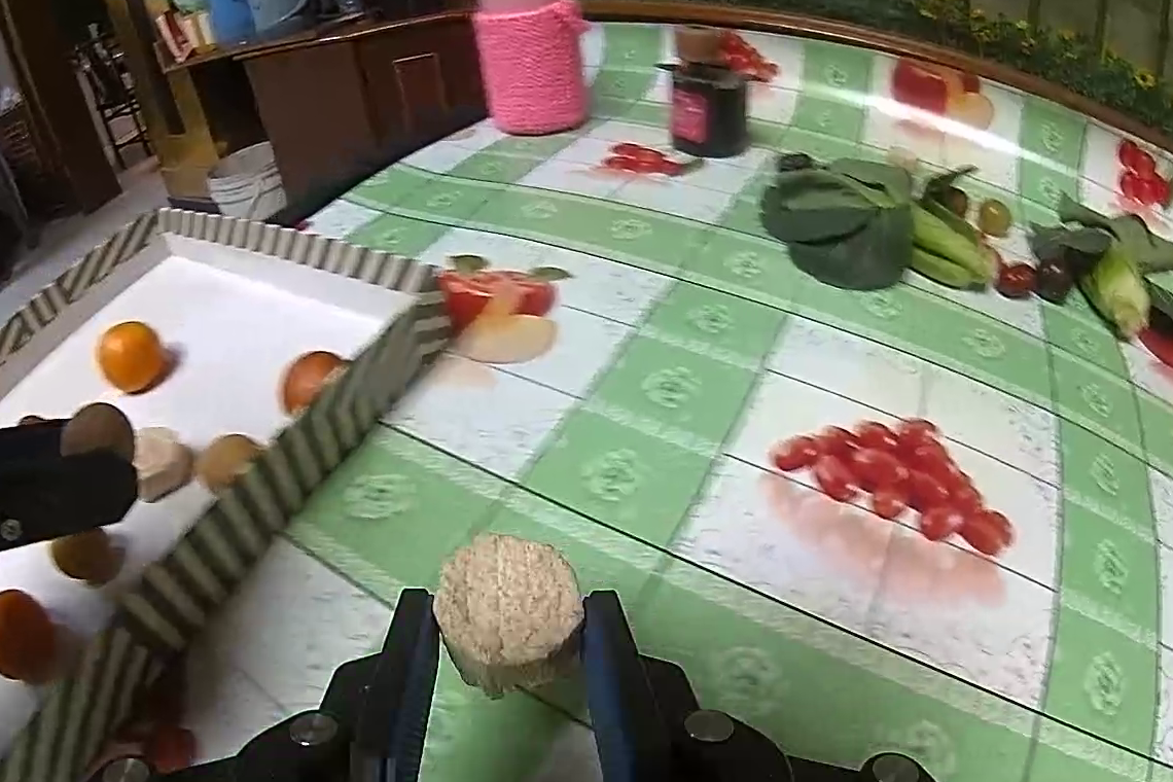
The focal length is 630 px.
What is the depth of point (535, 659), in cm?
10.9
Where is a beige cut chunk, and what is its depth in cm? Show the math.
Pixel: (507, 603)
Opposite edges: (440, 627), (579, 591)
Size in the image = sqrt((579 - 440)**2 + (627 - 591)**2) = 144 px
True size ~ 2.7 cm
Depth = focal length * true size / size in the image = 630 * 2.7 / 144 = 11.8 cm
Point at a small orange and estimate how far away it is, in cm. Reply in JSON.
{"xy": [130, 353], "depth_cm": 25.5}
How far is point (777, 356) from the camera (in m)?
0.245
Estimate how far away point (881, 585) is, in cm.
17.0
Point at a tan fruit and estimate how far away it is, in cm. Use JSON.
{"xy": [210, 468], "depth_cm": 21.1}
